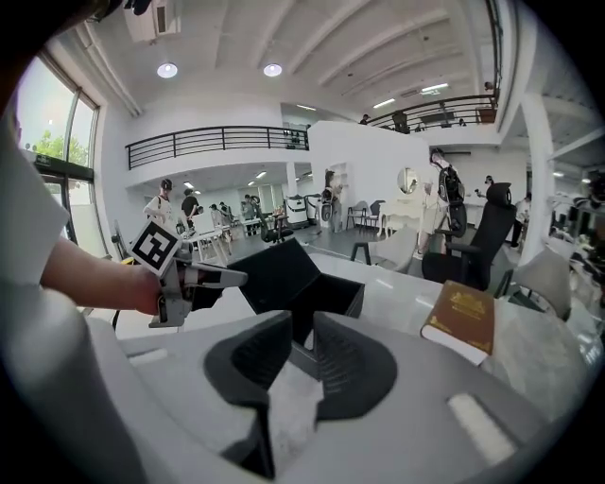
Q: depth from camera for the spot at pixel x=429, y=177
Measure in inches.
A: 86.4 inches.
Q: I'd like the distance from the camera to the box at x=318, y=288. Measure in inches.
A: 14.5 inches.
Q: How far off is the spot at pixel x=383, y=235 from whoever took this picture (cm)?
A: 312.1 centimeters.
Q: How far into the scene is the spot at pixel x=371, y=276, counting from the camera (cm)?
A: 49.8 centimeters.
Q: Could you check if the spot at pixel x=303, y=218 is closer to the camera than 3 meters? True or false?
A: False.
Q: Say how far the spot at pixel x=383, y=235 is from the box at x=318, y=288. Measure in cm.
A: 333.6 centimeters.
